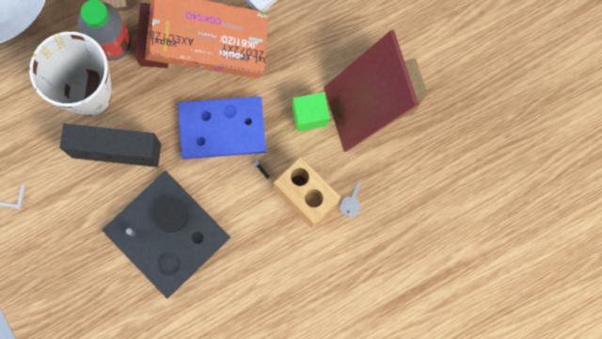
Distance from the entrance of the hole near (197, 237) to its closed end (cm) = 1
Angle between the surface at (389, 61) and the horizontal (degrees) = 69
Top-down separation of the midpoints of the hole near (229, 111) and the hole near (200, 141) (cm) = 5
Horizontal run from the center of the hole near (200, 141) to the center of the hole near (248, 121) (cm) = 7
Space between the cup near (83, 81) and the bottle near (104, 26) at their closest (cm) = 1
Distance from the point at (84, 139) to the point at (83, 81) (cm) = 11
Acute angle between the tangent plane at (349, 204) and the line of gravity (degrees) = 90
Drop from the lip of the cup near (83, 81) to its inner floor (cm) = 12
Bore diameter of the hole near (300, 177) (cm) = 2
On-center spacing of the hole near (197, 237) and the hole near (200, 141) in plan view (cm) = 12
